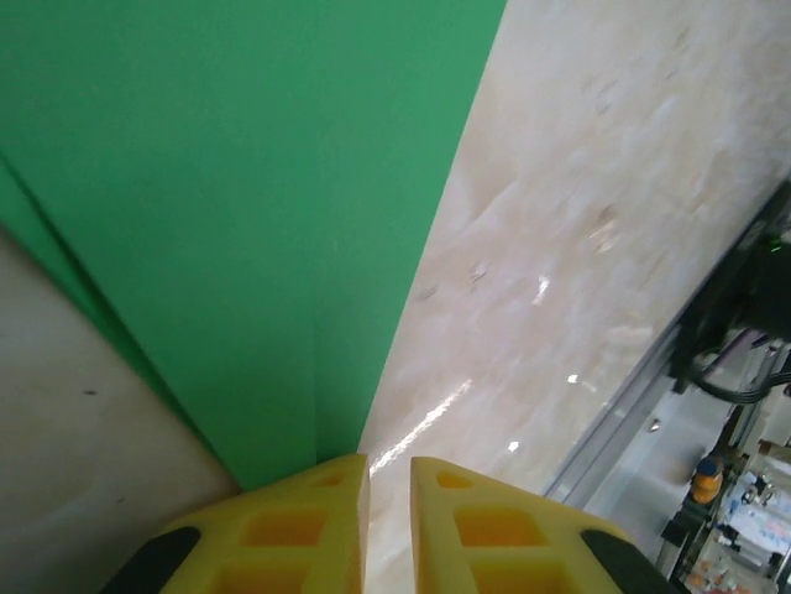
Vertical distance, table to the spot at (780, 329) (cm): 3
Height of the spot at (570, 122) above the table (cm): 0
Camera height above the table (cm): 6
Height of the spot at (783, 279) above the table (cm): 3
